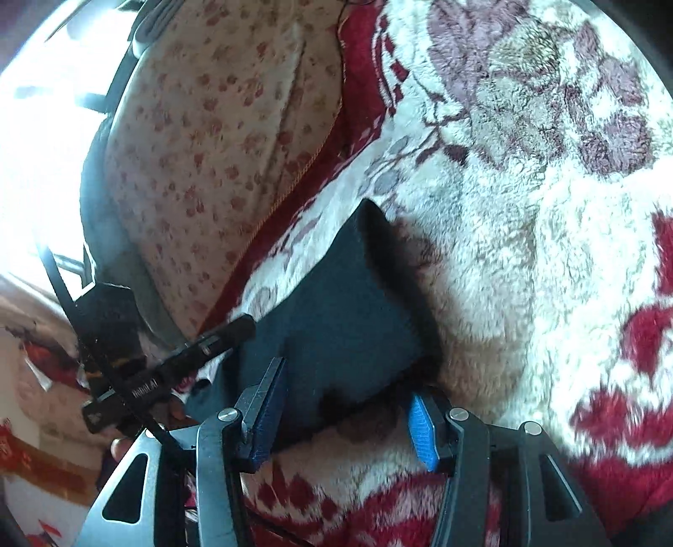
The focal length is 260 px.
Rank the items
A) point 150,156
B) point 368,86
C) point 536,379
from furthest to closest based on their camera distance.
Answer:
point 150,156, point 368,86, point 536,379

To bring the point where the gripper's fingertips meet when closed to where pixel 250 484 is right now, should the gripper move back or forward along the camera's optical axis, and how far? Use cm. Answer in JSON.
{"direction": "forward", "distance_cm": 5.5}

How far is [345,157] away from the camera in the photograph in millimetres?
308

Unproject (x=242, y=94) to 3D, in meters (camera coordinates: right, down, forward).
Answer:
(-0.171, -0.364, 0.342)

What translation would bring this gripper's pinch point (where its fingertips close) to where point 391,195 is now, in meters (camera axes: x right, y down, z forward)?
(0.040, -0.110, 0.049)

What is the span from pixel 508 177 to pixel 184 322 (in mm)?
770

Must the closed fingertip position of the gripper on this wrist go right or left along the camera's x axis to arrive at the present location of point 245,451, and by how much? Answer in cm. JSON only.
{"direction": "left", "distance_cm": 2.9}

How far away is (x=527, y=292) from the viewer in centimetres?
8.6

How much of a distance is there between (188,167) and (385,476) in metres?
0.59

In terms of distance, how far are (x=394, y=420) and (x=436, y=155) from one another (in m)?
0.17

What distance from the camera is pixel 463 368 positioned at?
9.6cm

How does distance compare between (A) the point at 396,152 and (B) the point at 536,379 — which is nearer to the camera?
(B) the point at 536,379

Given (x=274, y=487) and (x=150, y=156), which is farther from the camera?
(x=150, y=156)

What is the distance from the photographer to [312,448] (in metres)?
0.15

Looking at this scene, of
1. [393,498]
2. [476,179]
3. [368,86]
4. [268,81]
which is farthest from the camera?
[268,81]

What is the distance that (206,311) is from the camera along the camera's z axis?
612 millimetres

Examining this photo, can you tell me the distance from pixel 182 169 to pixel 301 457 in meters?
0.56

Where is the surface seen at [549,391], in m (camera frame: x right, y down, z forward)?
(0.076, 0.034, 0.064)

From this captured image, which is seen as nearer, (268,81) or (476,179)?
(476,179)

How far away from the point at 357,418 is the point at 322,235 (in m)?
0.17

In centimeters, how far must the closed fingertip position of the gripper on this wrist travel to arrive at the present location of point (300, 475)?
9.5

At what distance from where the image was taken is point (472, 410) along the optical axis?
86mm

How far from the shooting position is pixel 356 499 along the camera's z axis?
0.11 meters

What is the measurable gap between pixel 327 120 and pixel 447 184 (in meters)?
0.30

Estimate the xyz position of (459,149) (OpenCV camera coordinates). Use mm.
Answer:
(82, -97, 138)

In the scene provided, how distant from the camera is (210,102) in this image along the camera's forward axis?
1.165ft

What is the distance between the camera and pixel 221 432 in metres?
0.07
